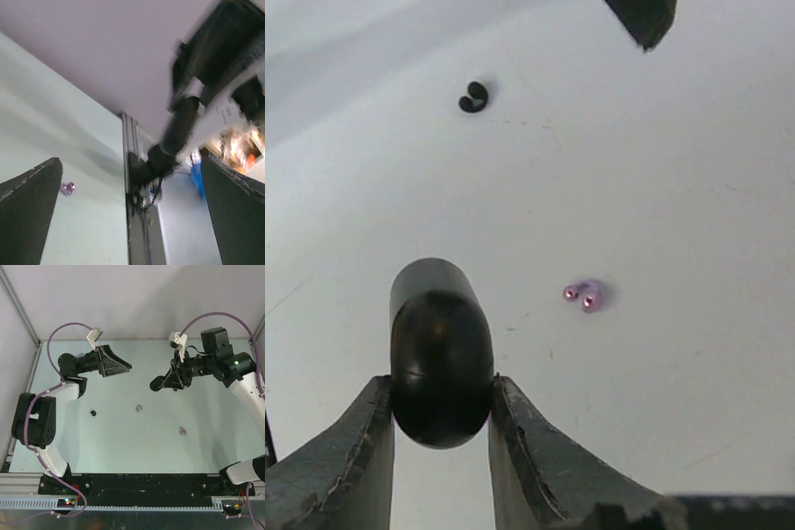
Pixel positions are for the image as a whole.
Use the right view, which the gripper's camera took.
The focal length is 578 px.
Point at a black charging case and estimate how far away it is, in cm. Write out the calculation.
Location: (442, 314)
Edges: (389, 354), (491, 351)
Apparent size = sqrt((491 - 389)**2 + (354 - 351)**2) = 102 px
Physical size ~ 2.3 cm
Distance = focal length * physical size / apparent size = 578 * 2.3 / 102 = 13.0 cm
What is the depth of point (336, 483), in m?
0.080
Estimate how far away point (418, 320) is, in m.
0.128
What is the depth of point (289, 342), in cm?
49.9
